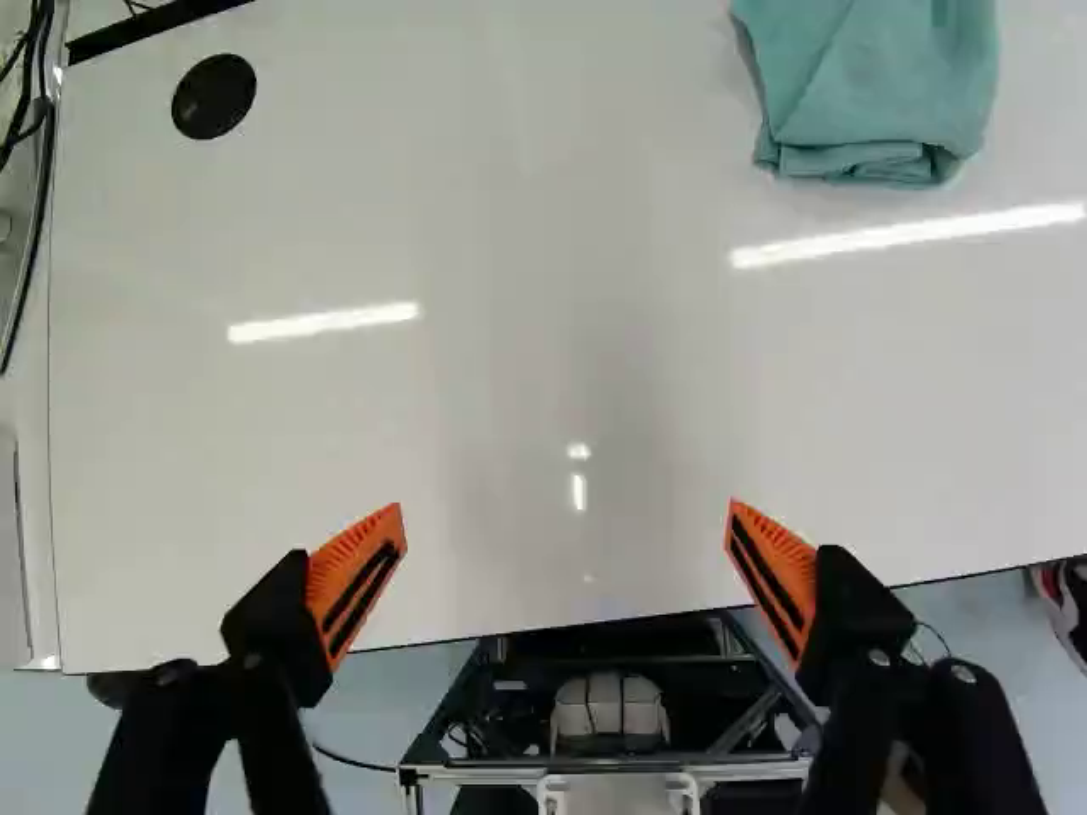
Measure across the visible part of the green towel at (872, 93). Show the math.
True size ~ 15.1 cm
Endpoints: (758, 93), (994, 93)
Apparent size = 994 - 758 = 236 px
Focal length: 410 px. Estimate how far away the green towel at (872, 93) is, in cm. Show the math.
Depth = focal length * true size / apparent size = 410 * 15.1 / 236 = 26.2 cm
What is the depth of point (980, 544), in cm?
27.0
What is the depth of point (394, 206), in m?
0.337
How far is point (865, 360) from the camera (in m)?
0.289
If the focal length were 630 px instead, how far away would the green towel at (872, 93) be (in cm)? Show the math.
Depth = focal length * true size / apparent size = 630 * 15.1 / 236 = 40.3 cm
